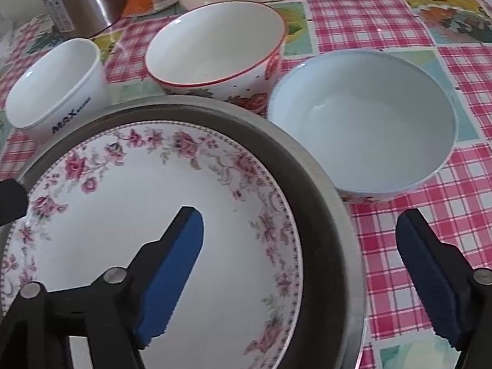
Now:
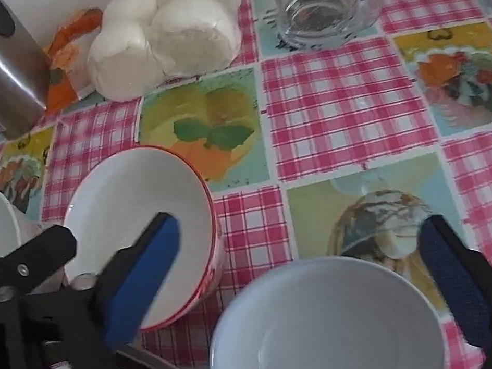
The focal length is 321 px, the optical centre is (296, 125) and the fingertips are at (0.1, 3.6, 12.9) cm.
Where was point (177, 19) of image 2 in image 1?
out of view
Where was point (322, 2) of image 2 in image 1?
out of view
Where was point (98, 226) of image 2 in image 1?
[177, 59]
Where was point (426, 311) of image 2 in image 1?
[443, 98]
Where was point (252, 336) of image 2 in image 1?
[304, 104]
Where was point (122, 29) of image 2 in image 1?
out of view
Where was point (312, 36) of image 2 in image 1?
out of view
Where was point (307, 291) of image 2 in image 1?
[348, 81]
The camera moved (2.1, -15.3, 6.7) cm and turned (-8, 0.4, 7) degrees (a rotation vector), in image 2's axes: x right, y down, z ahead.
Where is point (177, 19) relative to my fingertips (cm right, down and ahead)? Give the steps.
Match in image 1: out of view, so can't triangulate
Depth ~ 23.8 cm
Right of the camera ~ -9.7 cm
Down from the camera ~ -8.6 cm
Offset = (right, down, depth) - fingertips = (-9.7, -8.6, 23.8) - (0.1, 3.6, 12.9) = (-9.8, -12.2, 10.9) cm
Between the fingers? no
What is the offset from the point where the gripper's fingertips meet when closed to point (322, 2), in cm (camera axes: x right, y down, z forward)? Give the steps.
Match in image 1: out of view, so can't triangulate
Depth ~ 25.6 cm
Right of the camera ~ 2.2 cm
Down from the camera ~ -10.3 cm
Offset = (right, down, depth) - fingertips = (2.2, -10.3, 25.6) - (0.1, 3.6, 12.9) = (2.1, -13.9, 12.7) cm
Between the fingers? no
